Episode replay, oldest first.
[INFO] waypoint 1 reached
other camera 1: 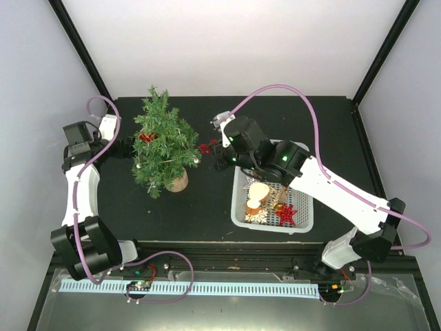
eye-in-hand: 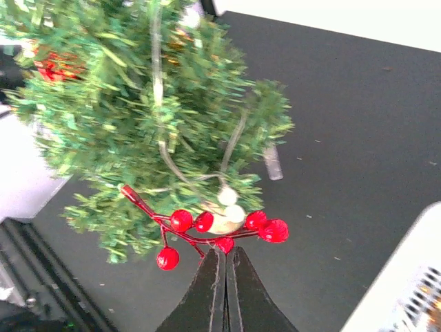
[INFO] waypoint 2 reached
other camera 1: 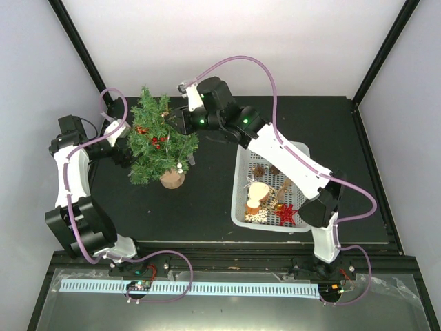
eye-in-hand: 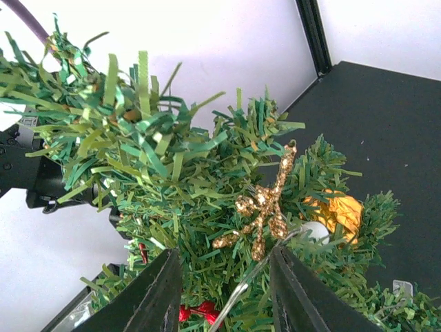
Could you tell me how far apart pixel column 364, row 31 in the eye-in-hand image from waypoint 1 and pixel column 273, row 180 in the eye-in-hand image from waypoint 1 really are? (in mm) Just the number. 378
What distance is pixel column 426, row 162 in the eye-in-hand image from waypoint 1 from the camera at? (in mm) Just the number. 406
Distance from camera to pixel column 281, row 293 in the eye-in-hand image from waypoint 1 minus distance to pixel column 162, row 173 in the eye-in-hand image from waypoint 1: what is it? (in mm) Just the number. 178
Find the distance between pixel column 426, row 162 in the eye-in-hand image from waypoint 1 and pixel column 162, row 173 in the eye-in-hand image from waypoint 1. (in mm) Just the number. 414
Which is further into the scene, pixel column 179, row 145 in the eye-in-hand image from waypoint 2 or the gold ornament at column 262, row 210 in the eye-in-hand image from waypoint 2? gold ornament at column 262, row 210 in the eye-in-hand image from waypoint 2
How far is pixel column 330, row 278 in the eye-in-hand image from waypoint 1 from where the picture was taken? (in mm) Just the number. 369
